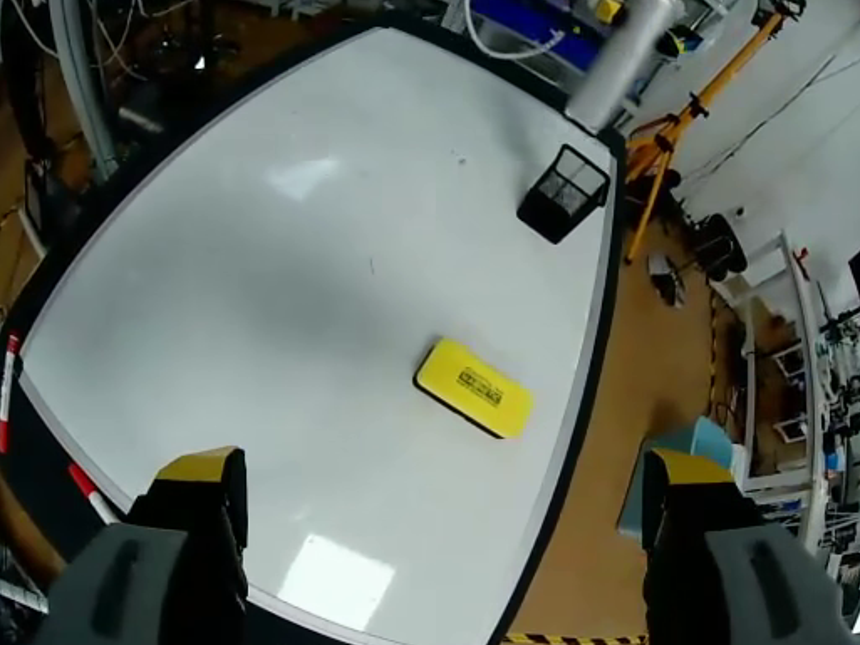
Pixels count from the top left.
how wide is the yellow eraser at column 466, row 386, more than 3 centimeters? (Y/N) Y
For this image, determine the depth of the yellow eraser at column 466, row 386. 31 centimeters
